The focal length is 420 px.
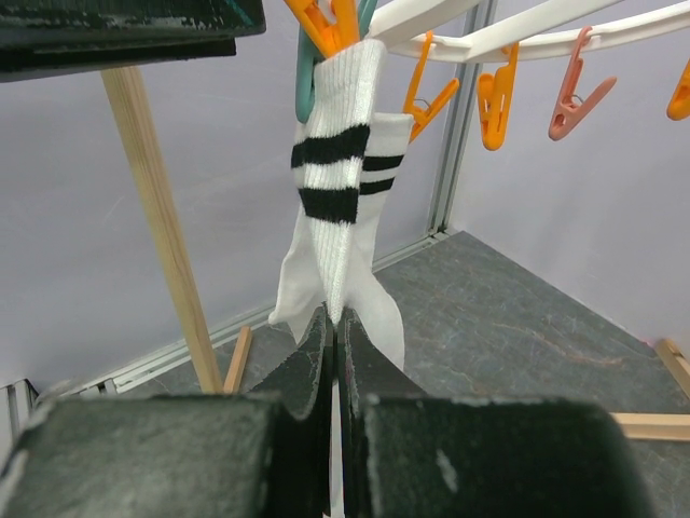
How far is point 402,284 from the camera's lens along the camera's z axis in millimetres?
691

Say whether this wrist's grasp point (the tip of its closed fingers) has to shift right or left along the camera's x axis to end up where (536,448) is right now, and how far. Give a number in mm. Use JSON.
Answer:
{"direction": "right", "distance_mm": 16}

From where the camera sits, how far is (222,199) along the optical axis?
0.56 m

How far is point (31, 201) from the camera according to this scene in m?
0.43

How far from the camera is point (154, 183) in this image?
280mm

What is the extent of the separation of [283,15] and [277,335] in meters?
0.41

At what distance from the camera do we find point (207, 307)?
63.3 cm

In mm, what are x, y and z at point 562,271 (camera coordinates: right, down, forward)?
(357, 18, 683)

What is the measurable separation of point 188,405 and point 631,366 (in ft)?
2.26

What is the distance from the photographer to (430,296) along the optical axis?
672 millimetres

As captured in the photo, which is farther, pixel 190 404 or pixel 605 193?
pixel 605 193

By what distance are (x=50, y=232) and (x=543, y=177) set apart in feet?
2.20

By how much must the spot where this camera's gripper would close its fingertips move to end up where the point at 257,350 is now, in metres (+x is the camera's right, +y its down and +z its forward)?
(-0.116, 0.103, 0.429)

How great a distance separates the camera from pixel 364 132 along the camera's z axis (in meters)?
0.12

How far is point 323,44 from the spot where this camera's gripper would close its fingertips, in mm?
96

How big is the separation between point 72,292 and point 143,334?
0.12 meters

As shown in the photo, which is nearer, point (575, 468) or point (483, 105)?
point (575, 468)

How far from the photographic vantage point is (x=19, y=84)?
372 mm

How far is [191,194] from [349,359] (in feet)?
1.59

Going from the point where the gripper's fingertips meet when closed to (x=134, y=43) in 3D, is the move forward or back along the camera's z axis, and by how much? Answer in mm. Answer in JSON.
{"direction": "back", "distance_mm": 40}

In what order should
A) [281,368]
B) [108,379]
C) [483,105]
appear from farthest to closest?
[108,379], [483,105], [281,368]

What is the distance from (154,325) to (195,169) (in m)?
0.23

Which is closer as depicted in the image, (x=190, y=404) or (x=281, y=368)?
(x=190, y=404)

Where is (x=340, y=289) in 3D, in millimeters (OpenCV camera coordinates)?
(-1, 9, 131)

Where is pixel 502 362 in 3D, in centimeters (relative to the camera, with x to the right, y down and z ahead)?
(21.8, 13.9, 57.4)

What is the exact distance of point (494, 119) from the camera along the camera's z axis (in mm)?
331

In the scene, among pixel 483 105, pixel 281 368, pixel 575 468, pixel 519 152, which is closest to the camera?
pixel 575 468
